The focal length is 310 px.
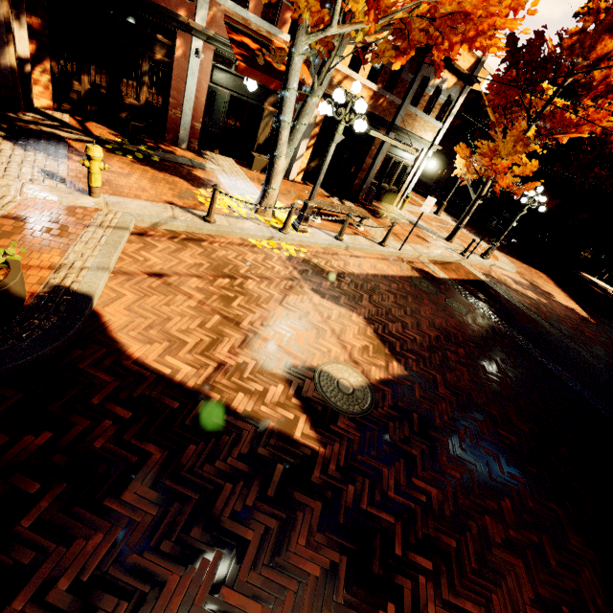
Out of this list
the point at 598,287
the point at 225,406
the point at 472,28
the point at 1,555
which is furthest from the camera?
the point at 598,287

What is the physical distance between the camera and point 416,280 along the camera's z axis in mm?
9656

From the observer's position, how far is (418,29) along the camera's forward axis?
18.9ft

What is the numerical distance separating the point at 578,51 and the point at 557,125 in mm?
2150

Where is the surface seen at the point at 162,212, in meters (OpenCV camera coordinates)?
(-3.10, -2.03, 6.59)

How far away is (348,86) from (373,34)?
203 inches

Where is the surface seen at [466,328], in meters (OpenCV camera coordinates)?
(4.36, 0.59, 8.32)

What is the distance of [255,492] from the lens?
3139 millimetres

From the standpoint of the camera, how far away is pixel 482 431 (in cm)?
523

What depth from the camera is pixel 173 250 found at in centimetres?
591

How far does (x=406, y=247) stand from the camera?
11570 mm

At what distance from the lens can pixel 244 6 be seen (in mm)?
9219

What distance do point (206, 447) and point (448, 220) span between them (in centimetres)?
2101

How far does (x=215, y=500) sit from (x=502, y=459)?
4486mm

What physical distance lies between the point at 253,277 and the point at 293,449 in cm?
358

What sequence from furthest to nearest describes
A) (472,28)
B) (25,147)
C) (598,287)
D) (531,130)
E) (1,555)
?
(598,287) → (531,130) → (25,147) → (472,28) → (1,555)

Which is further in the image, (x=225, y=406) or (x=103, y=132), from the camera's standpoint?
(x=103, y=132)

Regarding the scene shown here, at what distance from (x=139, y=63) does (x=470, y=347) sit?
12.2 m

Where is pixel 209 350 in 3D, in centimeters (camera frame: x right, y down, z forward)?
(-138, 62, 435)

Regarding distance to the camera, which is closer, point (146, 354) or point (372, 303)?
point (146, 354)

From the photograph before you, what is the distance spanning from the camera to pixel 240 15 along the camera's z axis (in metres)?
9.20

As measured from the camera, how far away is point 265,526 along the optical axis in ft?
9.67

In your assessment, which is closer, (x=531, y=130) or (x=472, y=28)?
(x=472, y=28)
